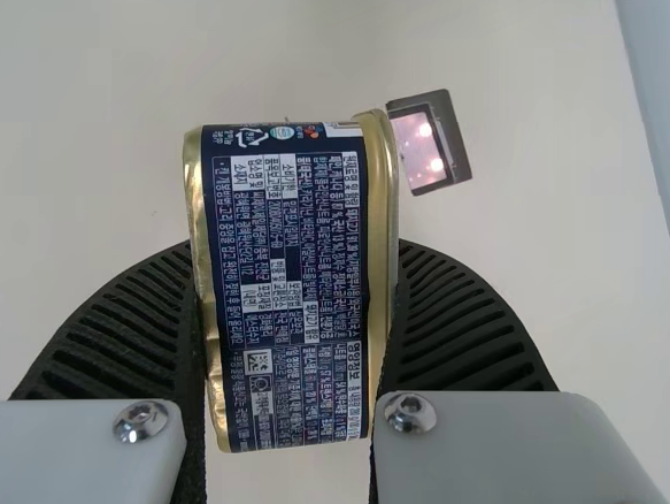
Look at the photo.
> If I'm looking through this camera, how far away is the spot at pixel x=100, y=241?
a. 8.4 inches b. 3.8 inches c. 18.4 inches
a
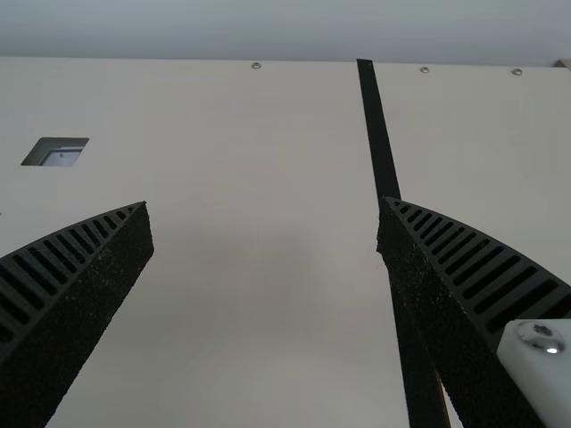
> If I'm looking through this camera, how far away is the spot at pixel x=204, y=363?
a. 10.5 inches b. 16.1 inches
a
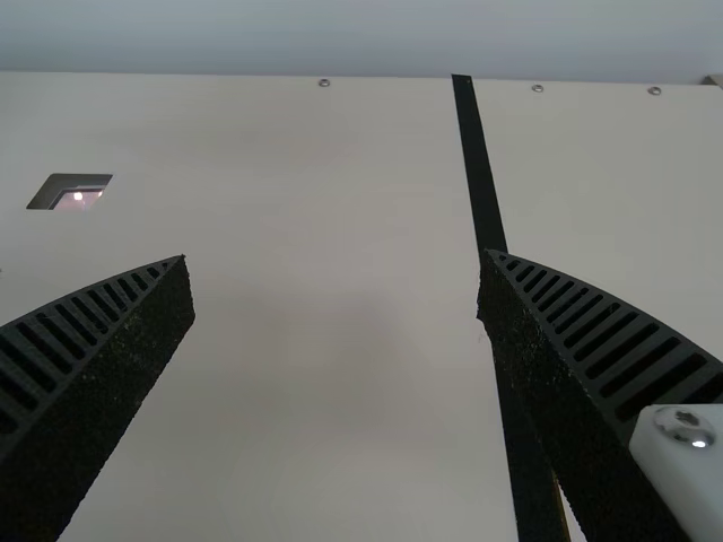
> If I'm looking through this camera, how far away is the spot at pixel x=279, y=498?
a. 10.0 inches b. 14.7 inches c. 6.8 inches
a
